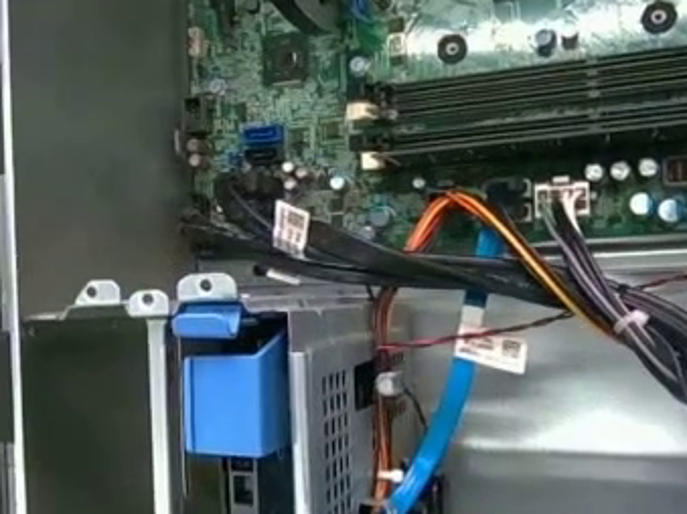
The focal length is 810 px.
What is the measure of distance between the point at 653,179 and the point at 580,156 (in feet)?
0.09

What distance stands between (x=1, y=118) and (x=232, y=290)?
0.09 metres

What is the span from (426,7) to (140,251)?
154 mm

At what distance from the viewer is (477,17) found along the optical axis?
1.096 feet

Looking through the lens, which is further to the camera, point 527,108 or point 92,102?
point 527,108

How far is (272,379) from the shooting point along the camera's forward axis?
8.29 inches

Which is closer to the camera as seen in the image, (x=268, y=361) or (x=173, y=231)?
(x=268, y=361)

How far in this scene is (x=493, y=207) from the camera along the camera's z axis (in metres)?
0.29

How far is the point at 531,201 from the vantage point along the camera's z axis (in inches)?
12.37

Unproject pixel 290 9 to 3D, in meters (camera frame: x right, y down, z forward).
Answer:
(-0.020, -0.090, 0.297)

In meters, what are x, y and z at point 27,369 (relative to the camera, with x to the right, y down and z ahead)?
(-0.091, 0.032, 0.221)

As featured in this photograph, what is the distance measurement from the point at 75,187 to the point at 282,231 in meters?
0.07

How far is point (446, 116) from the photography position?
0.33m

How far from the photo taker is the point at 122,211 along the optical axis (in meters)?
0.30

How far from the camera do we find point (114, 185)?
11.44 inches

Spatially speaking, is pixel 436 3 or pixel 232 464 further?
pixel 436 3

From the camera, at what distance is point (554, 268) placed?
275 mm

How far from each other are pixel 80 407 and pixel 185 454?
73 millimetres

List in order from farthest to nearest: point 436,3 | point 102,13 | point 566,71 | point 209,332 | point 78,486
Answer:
point 436,3 → point 566,71 → point 102,13 → point 78,486 → point 209,332

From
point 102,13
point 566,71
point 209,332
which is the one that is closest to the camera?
point 209,332

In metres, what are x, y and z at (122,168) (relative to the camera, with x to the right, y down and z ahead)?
(-0.083, -0.033, 0.298)

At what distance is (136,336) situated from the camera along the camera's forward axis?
0.32m

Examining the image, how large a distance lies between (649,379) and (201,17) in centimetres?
24.7
